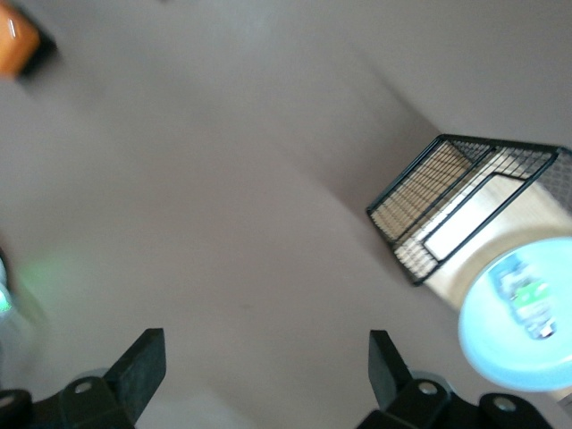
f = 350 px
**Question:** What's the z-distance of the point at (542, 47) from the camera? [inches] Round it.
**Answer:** 18 in or so.

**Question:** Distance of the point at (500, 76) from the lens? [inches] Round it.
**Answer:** Estimated at 19 in.

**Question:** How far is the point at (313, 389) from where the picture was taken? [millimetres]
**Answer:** Depth: 625 mm.

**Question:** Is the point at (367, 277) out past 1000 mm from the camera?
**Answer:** no

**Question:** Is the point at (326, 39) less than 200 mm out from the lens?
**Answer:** no

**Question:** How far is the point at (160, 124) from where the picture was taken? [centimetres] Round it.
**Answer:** I'd say 52 cm.

